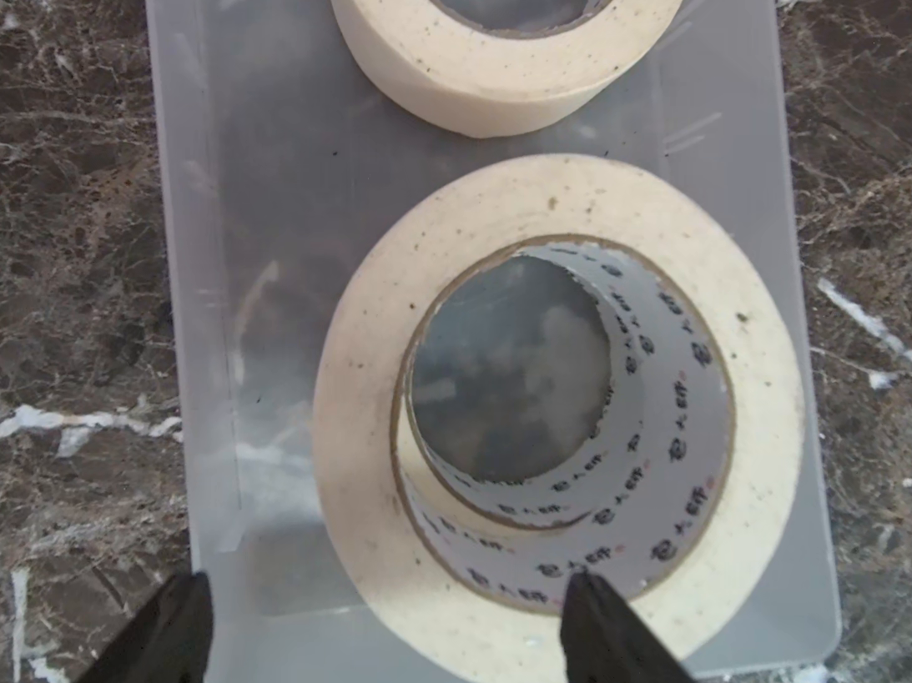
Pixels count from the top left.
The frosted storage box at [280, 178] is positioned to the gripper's left.
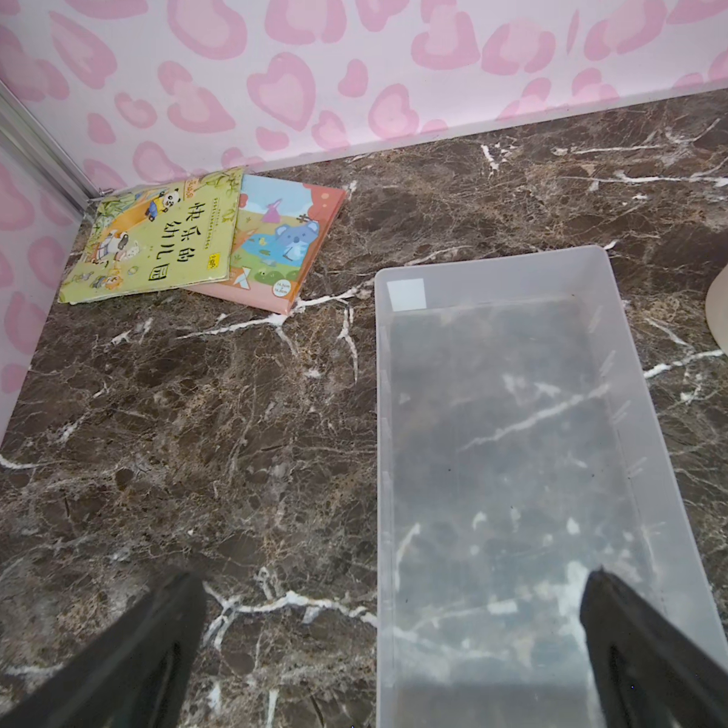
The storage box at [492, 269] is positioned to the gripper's right.
